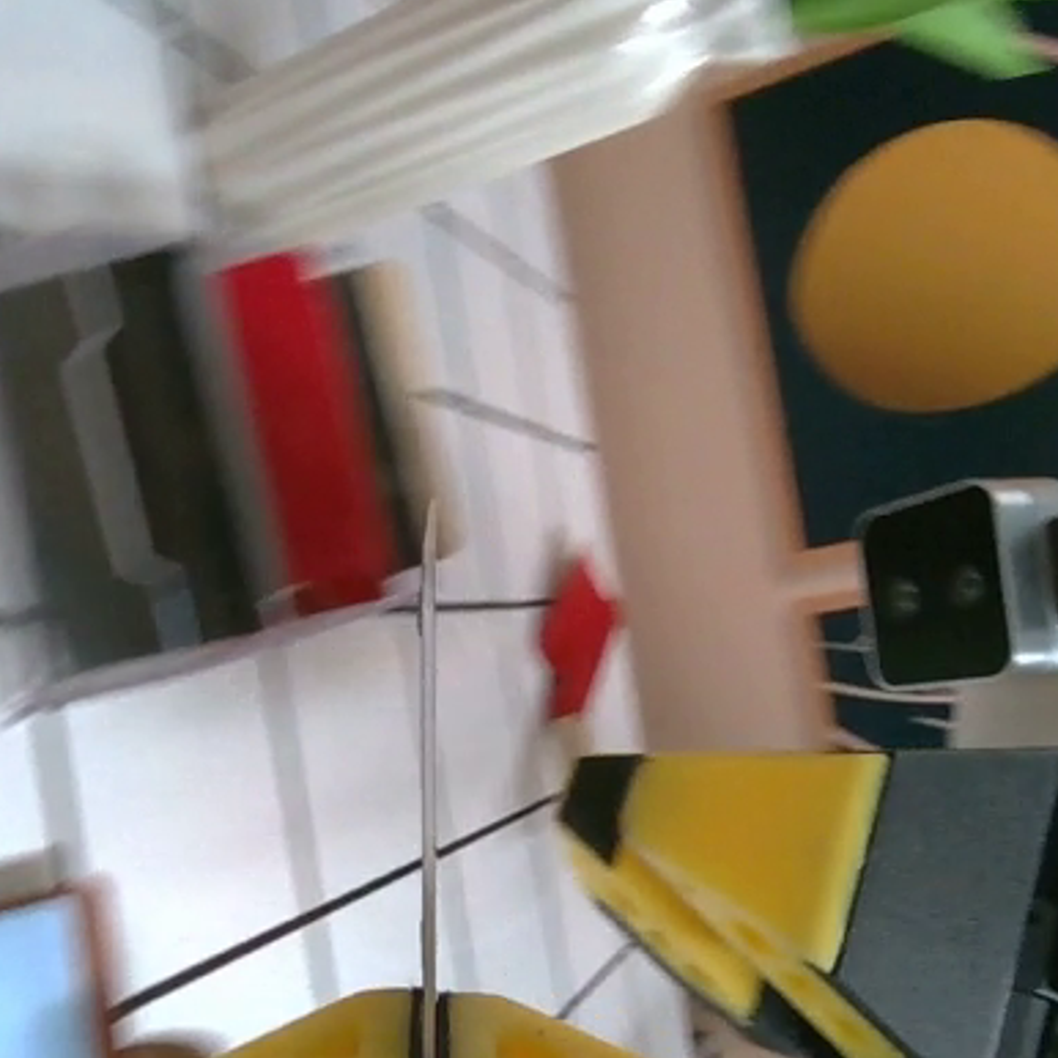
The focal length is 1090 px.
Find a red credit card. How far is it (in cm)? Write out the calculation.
Position in the image: (289, 330)
Edge pixels: (270, 259), (355, 605)
Size in pixels = sqrt((355 - 270)**2 + (605 - 259)**2) = 356 px
Real size ~ 9.3 cm
Depth = focal length * real size / size in pixels = 1090 * 9.3 / 356 = 28.5 cm
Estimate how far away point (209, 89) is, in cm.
37.6
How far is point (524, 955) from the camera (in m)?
0.497
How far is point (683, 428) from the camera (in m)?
0.731
